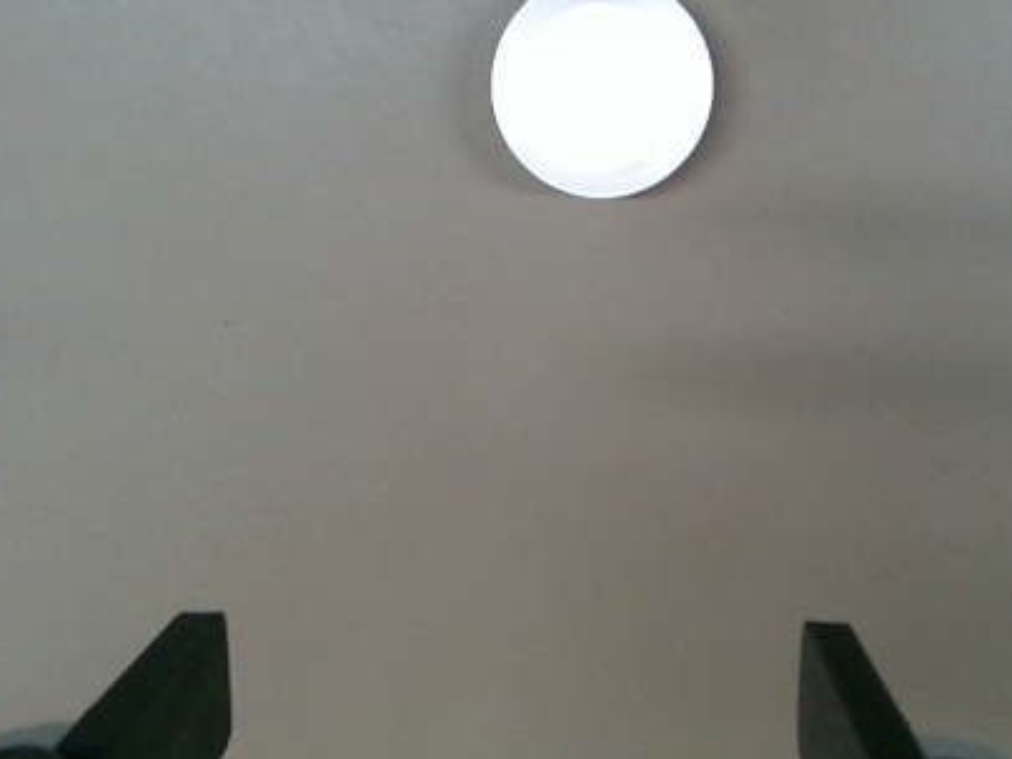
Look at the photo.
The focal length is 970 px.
The white bowl at pixel (602, 81) is approximately 4.9 inches in width.
